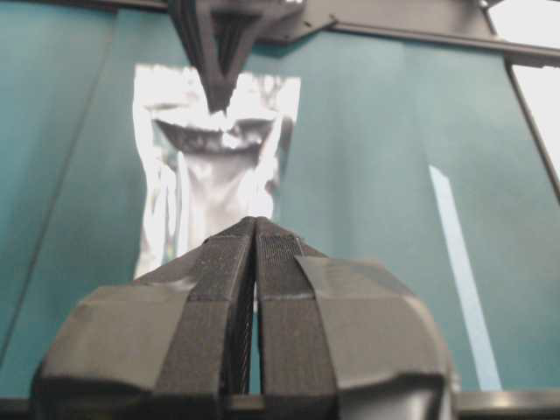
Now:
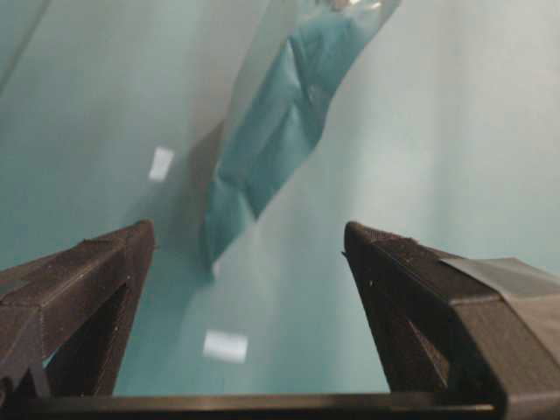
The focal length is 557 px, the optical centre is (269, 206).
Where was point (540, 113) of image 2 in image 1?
[405, 237]
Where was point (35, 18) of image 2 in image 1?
[48, 246]
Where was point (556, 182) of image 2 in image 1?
[416, 289]
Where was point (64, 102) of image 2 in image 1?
[74, 304]
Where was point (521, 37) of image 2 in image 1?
[391, 176]
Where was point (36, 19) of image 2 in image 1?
[48, 246]
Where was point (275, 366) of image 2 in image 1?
out of view
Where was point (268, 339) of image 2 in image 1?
out of view
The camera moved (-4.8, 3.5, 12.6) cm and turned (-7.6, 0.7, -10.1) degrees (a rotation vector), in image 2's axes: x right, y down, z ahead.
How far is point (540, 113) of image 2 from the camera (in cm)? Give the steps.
In image 1: (405, 237)
Lens distortion: small
Without the rotation = (405, 237) rotated by (7.6, -0.7, 10.1) degrees = (397, 186)
Parallax in x = 397 - 540 = -143 px
Pixels from centre = 397 - 269 = 128 px
Depth = (focal length * move right - pixels from centre * move ahead) / parallax = (557 * (-4.8) - 128 * 12.6) / (-143) = (-2673.6 - 1612.8) / (-143) = -4286.4 / (-143) = 30.0 cm
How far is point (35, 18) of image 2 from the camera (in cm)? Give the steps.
In image 1: (48, 246)
Lens distortion: small
Without the rotation = (48, 246) rotated by (7.6, -0.7, 10.1) degrees = (42, 132)
Parallax in y = 132 - 18 = 114 px
Pixels from centre = 132 - 206 = -74 px
Depth = (focal length * move down - pixels from centre * move ahead) / parallax = (557 * 3.5 - (-74) * 12.6) / 114 = (1949.5 - (-932.4)) / 114 = 2881.9 / 114 = 25.3 cm
